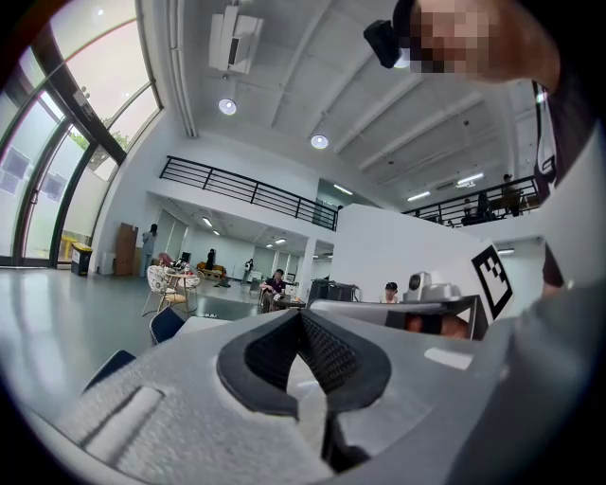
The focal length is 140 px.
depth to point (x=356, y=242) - 3.75 m
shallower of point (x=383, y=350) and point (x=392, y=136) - Point (x=383, y=350)
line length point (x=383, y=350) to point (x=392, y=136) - 5.47 m
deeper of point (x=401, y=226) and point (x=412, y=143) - Point (x=412, y=143)
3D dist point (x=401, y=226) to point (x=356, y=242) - 1.27 m
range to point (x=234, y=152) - 3.80 m
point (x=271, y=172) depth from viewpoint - 4.21 m
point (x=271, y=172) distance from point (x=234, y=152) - 1.36 m
